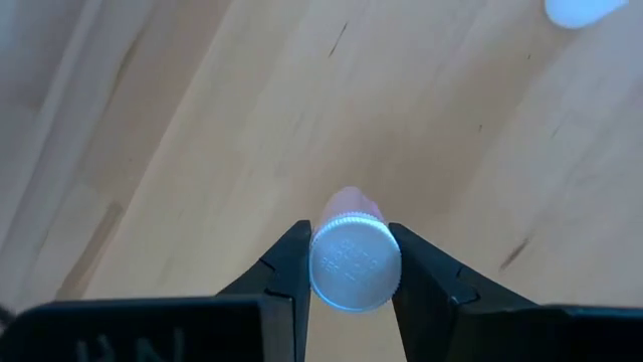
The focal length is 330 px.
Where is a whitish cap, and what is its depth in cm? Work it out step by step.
Position in the image: (351, 263)
Endpoints: (355, 212), (355, 312)
Size in pixels = 312 - 212 = 100 px
True size ≈ 2.7 cm
Distance from the camera = focal length × true size / size in pixels = 330 × 2.7 / 100 = 8.9 cm
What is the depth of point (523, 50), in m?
0.19
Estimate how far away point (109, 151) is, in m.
0.23
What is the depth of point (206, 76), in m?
0.22
